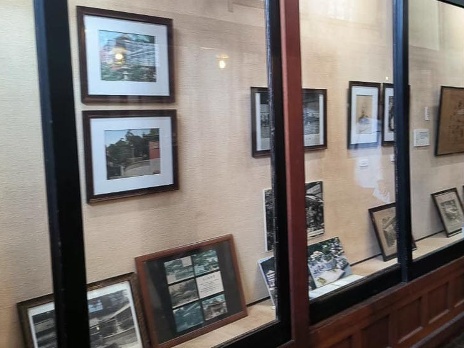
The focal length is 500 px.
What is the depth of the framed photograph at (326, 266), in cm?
298.0
